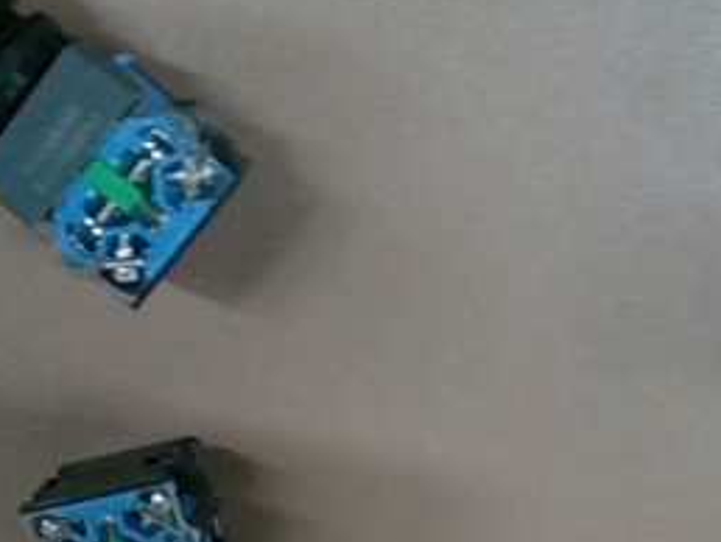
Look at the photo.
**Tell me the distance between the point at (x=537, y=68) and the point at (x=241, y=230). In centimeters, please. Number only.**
6.8

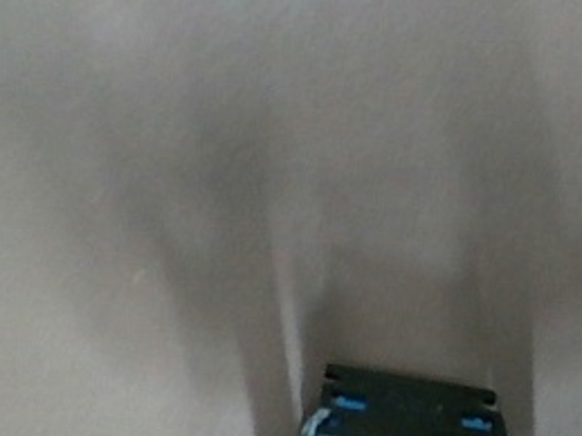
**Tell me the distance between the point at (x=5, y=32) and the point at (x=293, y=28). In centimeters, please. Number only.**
4.9

